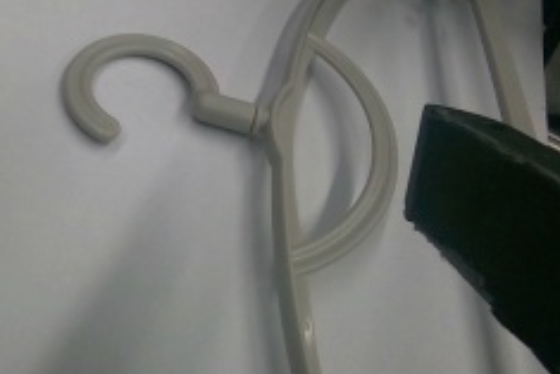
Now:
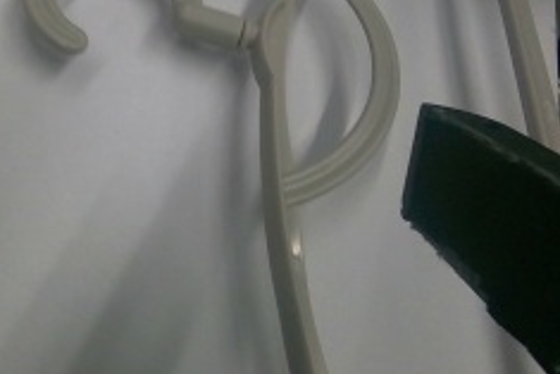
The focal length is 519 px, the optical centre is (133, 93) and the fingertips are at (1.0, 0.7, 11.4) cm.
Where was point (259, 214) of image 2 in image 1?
[272, 285]
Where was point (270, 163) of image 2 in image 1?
[280, 234]
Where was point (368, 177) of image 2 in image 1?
[369, 248]
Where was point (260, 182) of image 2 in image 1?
[273, 255]
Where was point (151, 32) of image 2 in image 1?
[175, 118]
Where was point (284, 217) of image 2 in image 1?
[294, 287]
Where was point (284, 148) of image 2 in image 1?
[293, 222]
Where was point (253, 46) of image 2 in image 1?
[264, 129]
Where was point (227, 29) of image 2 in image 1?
[241, 116]
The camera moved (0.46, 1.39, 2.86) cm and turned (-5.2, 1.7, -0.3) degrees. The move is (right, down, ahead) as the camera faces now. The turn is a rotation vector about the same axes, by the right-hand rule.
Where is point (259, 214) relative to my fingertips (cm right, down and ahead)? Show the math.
Match in image 1: (272, 285)
Lens distortion: small
Corrected for the turn = (272, 285) rotated by (5.2, -1.7, 0.3) degrees = (251, 233)
Shift in y = 233 - 214 = 19 px
Pixels from centre = 233 - 93 = 140 px
Depth = (focal length * move down - pixels from centre * move ahead) / shift = (519 * 1.39 - 140 * 2.86) / 19 = (721.41 - 400.4) / 19 = 321.01 / 19 = 16.9 cm
Right of the camera = (x - centre x) * depth / focal length = (259 - 133) * 16.9 / 519 = 4.1 cm
Down from the camera = (y - centre y) * depth / focal length = (214 - 93) * 16.9 / 519 = 3.9 cm
From the fingertips = (right, down, depth) - fingertips = (4.1, 3.9, 16.9) - (1.0, 0.7, 11.4) = (3.1, 3.2, 5.5) cm
If I closed now, would that point be between the fingertips? no
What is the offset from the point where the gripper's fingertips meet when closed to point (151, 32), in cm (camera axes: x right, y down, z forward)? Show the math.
Match in image 1: (175, 118)
Lens distortion: small
Corrected for the turn = (175, 118) rotated by (5.2, -1.7, 0.3) degrees = (160, 71)
Shift in y = 71 - 32 = 39 px
Pixels from centre = 71 - 93 = -22 px
Depth = (focal length * move down - pixels from centre * move ahead) / shift = (519 * 1.39 - (-22) * 2.86) / 39 = (721.41 - (-62.92)) / 39 = 784.33 / 39 = 20.1 cm
Right of the camera = (x - centre x) * depth / focal length = (151 - 133) * 20.1 / 519 = 0.7 cm
Down from the camera = (y - centre y) * depth / focal length = (32 - 93) * 20.1 / 519 = -2.4 cm
From the fingertips = (right, down, depth) - fingertips = (0.7, -2.4, 20.1) - (1.0, 0.7, 11.4) = (-0.3, -3.1, 8.7) cm
If I closed now, would that point be between the fingertips? no
